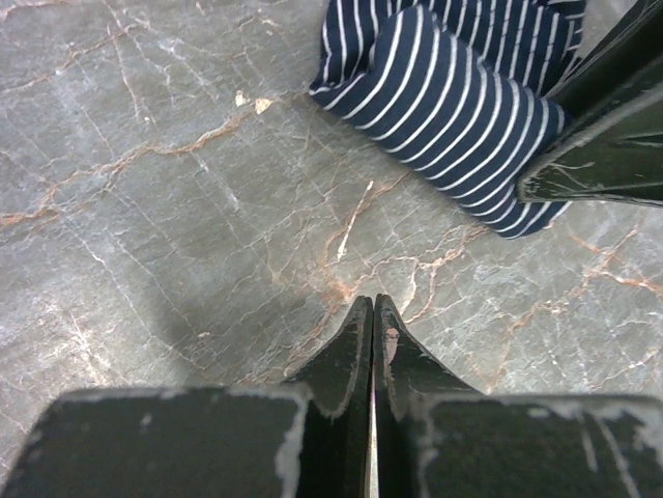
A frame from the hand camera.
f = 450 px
Would you say point (x=623, y=422) is behind point (x=277, y=125), depth-wise, from the camera's view?
a. No b. Yes
Answer: a.
Can you tell how far point (x=430, y=366) is from the camera?
a. 18.5 cm b. 8.6 cm c. 4.0 cm
Answer: b.
From the camera, how far is point (x=108, y=43)?
a. 8.2 cm b. 15.0 cm c. 27.4 cm
Answer: b.
Less than 20 cm between the lens and point (x=8, y=465)?
a. No b. Yes
Answer: b.
What's the distance from my viewpoint to point (x=125, y=53)?
a. 15.1 cm b. 23.6 cm
Answer: a.
For this image, determine the depth of point (x=332, y=176).
a. 36.8 cm b. 17.0 cm
Answer: b.
How far does point (x=430, y=366) sit from point (x=125, y=53)?
a. 13.8 cm b. 19.7 cm
Answer: a.
What is the direct line distance between point (x=277, y=125) and point (x=623, y=422)?
a. 8.2 cm b. 15.2 cm
Answer: b.
